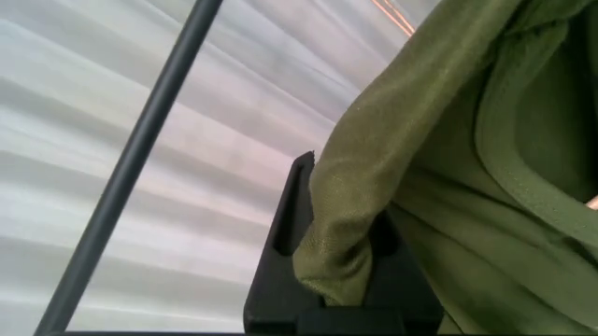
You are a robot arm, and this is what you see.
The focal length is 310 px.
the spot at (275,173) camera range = 1156 millimetres
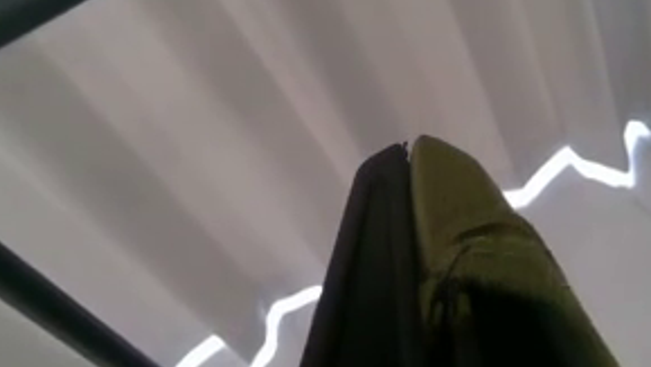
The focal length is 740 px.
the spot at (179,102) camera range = 1103 millimetres
